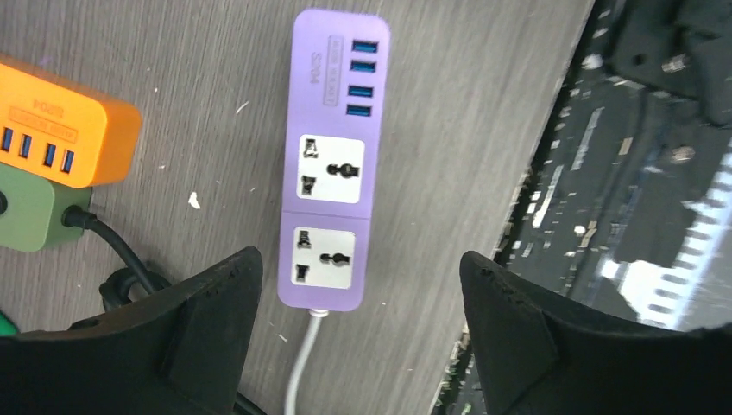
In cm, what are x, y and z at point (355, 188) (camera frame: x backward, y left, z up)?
(-19.9, 0.6, 1.2)

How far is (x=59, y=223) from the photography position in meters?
0.21

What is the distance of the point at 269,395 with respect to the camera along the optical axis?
0.26 m

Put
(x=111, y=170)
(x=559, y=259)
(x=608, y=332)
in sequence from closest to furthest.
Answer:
(x=608, y=332) → (x=111, y=170) → (x=559, y=259)

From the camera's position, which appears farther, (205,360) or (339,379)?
(339,379)

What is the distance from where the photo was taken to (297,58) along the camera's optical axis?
0.18 metres

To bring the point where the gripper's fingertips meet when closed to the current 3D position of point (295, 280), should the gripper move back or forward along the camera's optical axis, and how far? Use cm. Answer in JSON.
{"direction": "forward", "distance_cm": 6.0}

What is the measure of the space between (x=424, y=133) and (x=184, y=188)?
150mm

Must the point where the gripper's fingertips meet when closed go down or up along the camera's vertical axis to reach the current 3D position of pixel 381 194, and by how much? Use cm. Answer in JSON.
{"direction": "up", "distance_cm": 2.8}

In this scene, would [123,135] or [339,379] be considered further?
[339,379]

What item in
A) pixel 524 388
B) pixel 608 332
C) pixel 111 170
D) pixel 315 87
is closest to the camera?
pixel 608 332

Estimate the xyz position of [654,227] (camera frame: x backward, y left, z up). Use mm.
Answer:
(-235, -184, -11)

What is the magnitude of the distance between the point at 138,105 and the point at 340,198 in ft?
0.44

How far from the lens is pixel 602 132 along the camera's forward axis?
226mm

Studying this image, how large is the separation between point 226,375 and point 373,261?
0.14 meters

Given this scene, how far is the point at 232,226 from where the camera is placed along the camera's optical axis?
233mm

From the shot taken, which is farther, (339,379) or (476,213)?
(339,379)

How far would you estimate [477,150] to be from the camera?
22.6cm

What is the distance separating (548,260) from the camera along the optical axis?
24.2 centimetres

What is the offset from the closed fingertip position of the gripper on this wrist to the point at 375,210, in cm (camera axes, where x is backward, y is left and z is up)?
(-8.4, -0.9, 1.7)

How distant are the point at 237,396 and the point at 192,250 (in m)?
0.10

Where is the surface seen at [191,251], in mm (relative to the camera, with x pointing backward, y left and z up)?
(-236, 111, -26)

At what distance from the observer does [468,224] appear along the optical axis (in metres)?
0.24

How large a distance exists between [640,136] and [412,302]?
6.86 inches

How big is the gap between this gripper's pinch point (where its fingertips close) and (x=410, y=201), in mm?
91

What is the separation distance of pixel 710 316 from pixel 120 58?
0.41 m

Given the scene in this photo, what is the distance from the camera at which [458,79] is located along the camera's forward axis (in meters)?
0.22
